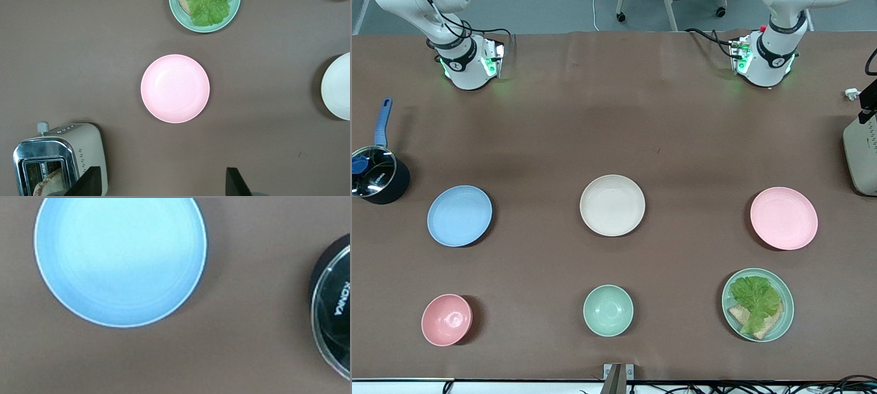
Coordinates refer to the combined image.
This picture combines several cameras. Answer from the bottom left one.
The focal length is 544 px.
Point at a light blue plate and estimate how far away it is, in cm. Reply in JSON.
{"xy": [118, 243], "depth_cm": 63.7}
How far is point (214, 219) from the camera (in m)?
0.65
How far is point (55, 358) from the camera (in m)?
0.66
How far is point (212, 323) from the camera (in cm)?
65.5
